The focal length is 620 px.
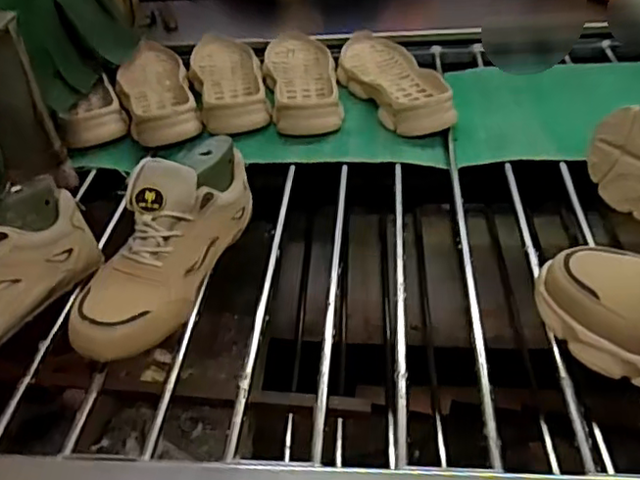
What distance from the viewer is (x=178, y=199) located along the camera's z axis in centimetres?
58.8

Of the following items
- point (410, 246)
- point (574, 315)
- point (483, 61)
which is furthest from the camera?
point (410, 246)

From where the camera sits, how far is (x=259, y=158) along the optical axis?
870mm

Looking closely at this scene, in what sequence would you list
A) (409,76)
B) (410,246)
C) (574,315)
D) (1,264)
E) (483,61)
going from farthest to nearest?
(410,246)
(483,61)
(409,76)
(1,264)
(574,315)

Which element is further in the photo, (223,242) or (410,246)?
(410,246)

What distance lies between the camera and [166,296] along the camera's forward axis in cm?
58.0

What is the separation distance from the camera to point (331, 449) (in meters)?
0.840

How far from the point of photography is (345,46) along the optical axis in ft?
3.409

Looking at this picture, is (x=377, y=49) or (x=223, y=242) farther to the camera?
(x=377, y=49)

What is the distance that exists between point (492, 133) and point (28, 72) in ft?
1.969

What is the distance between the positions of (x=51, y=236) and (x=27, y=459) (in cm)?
22.8

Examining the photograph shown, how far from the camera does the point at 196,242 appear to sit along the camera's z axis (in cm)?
61.3

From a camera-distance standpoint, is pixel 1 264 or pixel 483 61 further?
pixel 483 61

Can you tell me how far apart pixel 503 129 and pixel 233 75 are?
1.462 feet

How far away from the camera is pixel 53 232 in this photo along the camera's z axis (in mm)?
631

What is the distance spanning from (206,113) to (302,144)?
0.509 feet

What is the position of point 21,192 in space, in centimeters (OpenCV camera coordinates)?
(-30.1, -4.8, 61.4)

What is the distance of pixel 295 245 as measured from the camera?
1.179 metres

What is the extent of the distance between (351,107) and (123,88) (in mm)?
372

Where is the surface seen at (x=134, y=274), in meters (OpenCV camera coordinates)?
(-0.177, 0.033, 0.584)

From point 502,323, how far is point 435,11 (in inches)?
25.48

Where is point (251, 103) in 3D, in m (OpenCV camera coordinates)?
(-0.102, -0.203, 0.911)

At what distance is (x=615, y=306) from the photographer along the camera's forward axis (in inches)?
20.25
